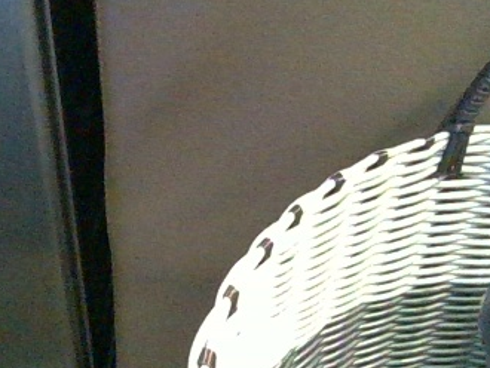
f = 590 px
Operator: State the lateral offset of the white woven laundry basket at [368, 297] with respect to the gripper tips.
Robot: Estimate: 11.2 centimetres right.
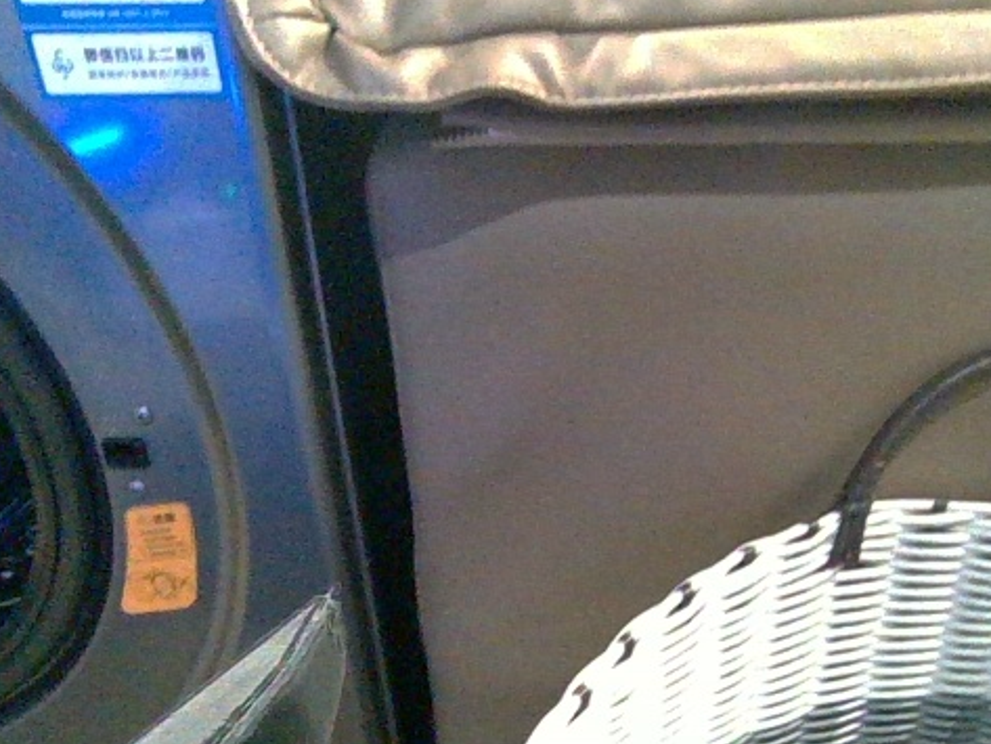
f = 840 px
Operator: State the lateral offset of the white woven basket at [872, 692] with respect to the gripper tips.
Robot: Estimate: 12.7 centimetres right.
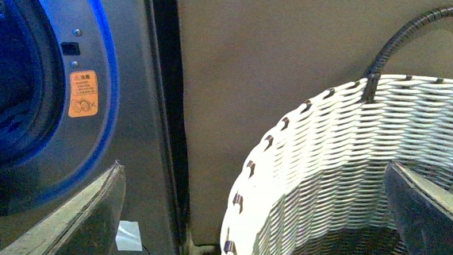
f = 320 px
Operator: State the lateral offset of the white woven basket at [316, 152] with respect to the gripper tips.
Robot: Estimate: 9.5 centimetres right.
